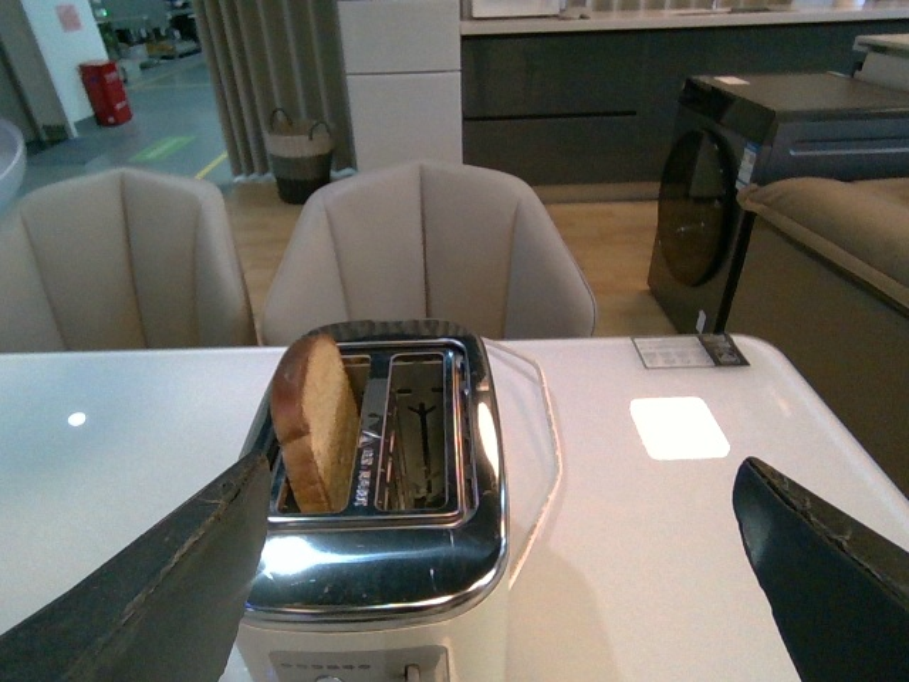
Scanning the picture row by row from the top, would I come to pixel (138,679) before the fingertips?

No.

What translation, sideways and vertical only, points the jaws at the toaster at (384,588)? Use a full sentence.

The alignment correction needed for the toaster at (384,588) in the gripper's own frame is 0.039 metres left and 0.148 metres down.

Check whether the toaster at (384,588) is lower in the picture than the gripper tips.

Yes.

